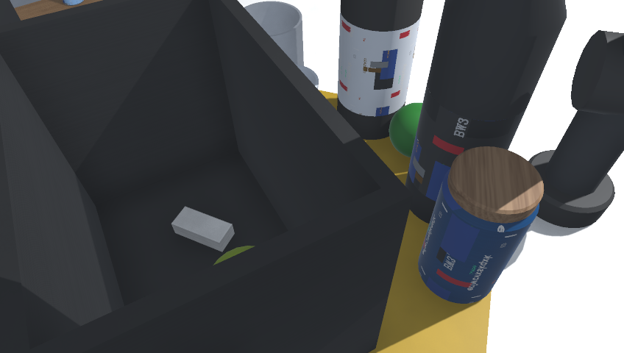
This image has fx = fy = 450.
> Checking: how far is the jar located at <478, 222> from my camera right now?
33.5 centimetres
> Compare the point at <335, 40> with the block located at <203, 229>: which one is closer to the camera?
the block located at <203, 229>
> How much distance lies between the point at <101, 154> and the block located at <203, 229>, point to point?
13.2 centimetres
